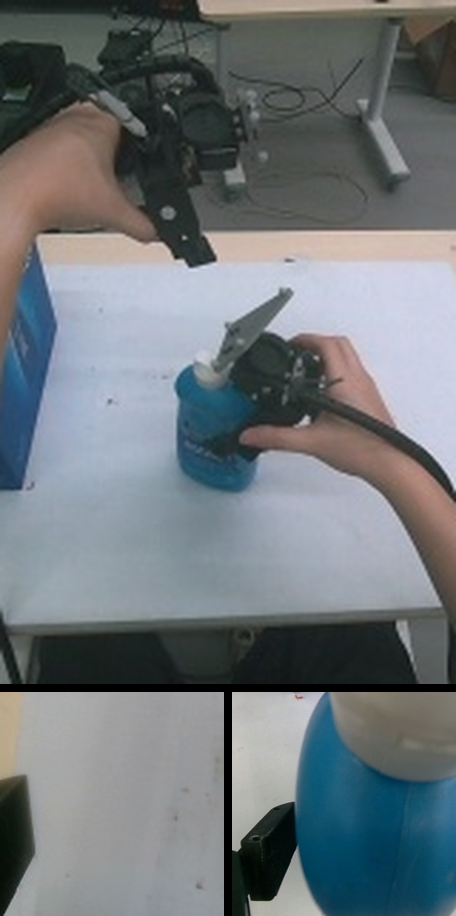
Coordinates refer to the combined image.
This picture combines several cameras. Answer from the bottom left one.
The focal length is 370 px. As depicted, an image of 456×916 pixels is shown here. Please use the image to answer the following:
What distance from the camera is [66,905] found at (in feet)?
1.465

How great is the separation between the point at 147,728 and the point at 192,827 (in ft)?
0.382

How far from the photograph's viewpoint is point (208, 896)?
38.4 cm

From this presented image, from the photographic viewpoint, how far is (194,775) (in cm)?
37.6

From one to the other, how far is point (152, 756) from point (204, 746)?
0.185 ft

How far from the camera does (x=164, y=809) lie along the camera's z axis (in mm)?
392

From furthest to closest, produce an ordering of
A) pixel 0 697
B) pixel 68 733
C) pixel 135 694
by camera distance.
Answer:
pixel 0 697 > pixel 68 733 > pixel 135 694

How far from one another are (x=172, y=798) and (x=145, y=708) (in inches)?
4.01

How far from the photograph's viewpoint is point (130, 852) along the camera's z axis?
41.0 cm

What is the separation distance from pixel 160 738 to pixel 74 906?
22.1cm

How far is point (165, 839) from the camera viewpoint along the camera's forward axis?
0.394 metres

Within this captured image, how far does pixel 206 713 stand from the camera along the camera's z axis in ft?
1.199

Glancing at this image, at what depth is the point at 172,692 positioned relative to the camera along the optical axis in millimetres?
376

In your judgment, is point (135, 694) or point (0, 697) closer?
point (135, 694)

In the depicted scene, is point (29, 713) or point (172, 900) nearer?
point (172, 900)

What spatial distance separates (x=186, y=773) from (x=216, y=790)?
0.036 meters

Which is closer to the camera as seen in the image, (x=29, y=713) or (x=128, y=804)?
(x=128, y=804)

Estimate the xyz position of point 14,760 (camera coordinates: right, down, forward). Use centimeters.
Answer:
(-11.9, -5.4, 45.4)

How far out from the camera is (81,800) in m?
0.426

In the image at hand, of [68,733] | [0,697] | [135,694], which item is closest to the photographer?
[135,694]

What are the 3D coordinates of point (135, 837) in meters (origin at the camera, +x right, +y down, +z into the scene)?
(0.027, 0.037, 0.406)

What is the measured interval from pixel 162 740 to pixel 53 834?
0.564 ft

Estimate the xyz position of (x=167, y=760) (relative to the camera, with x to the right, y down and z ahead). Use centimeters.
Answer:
(6.0, -4.7, 38.5)
